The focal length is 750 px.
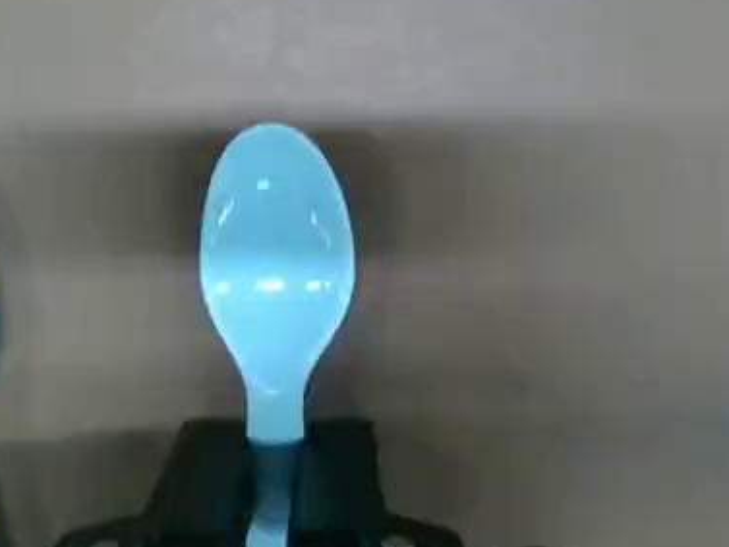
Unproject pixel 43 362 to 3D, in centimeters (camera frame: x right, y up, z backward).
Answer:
(-7.2, -2.0, -16.6)

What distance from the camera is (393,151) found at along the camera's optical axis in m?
0.160

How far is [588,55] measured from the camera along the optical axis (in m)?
0.157

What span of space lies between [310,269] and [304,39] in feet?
0.161

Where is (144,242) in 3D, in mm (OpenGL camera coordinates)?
(-48, 7, -162)

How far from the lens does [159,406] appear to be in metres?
0.169

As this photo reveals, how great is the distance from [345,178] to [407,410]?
0.054 metres

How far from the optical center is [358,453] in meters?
0.134

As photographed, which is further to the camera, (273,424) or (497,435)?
(497,435)

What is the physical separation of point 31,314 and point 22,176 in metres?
0.031

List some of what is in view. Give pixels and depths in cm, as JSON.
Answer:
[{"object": "blue spoon", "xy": [277, 261], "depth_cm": 14.6}]

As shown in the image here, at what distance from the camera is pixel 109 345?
0.166 meters

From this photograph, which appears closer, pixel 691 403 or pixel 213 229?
pixel 213 229

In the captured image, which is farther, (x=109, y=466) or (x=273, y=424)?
(x=109, y=466)

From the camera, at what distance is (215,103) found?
0.513ft

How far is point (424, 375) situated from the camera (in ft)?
0.558

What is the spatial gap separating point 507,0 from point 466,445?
9.8 cm

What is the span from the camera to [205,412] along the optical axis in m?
0.170
